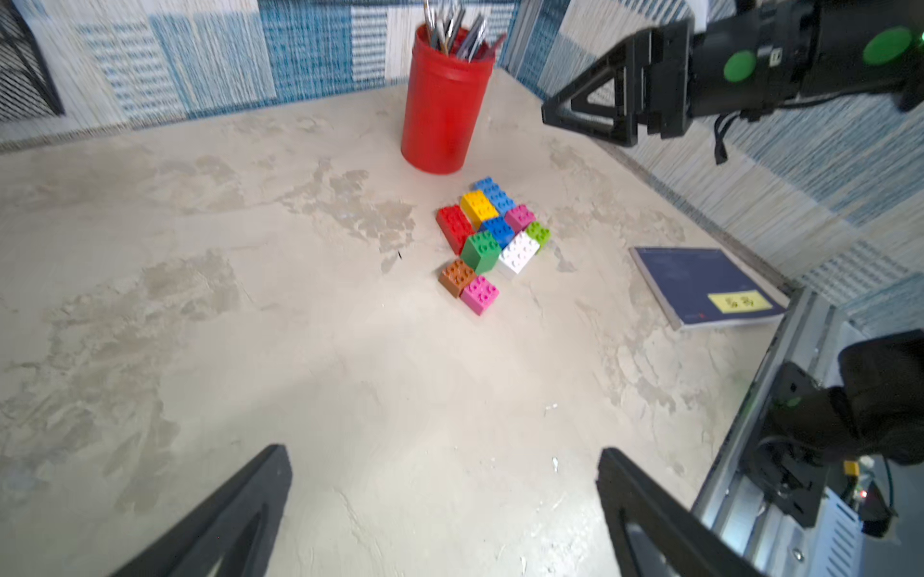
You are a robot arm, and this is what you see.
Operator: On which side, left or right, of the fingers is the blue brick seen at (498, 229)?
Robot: right
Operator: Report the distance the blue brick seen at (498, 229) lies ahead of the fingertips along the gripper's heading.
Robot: roughly 12.7 in
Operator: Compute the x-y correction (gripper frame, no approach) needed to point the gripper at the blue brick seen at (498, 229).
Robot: 2.4 in right and 1.6 in down
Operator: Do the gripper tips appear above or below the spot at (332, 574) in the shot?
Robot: above
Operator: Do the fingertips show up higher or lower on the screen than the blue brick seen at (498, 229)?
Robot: lower
